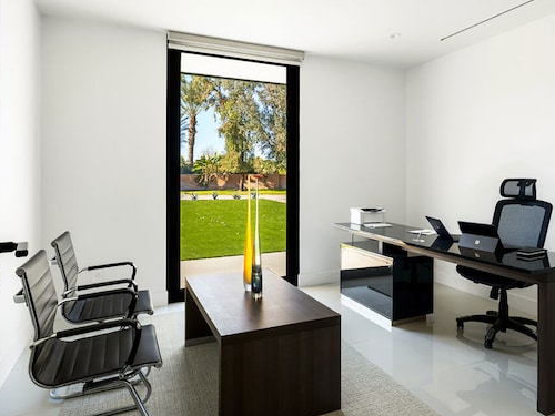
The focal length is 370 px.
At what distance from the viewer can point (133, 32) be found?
12.9ft

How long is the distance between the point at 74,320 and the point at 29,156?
5.44 ft

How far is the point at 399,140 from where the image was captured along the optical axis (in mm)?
5215

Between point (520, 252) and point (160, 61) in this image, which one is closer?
point (520, 252)

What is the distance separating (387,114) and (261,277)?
3569 millimetres

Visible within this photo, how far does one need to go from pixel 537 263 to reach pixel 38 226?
403cm

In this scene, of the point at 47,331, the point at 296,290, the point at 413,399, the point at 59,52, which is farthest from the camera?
the point at 59,52

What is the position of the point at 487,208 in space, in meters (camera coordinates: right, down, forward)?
(2.36, 0.00, 4.08)

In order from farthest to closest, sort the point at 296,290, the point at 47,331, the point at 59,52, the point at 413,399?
the point at 59,52 → the point at 296,290 → the point at 413,399 → the point at 47,331

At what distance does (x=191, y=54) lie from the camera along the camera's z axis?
4.27 metres

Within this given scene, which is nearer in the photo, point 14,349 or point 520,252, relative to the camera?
point 520,252

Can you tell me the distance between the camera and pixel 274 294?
250cm

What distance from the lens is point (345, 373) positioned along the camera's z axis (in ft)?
8.24

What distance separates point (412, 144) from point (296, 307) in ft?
12.2

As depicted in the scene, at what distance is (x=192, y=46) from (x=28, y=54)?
151 cm

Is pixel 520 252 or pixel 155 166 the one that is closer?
pixel 520 252

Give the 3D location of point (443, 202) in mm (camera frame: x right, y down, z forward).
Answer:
(2130, -69, 4691)

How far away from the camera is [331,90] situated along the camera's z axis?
15.8 feet

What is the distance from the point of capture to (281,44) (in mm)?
4342

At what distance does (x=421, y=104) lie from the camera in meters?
5.01

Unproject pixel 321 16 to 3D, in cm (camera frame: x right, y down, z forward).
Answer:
(42, -182, 358)

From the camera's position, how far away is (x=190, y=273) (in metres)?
4.32

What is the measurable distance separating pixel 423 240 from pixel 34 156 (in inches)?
137
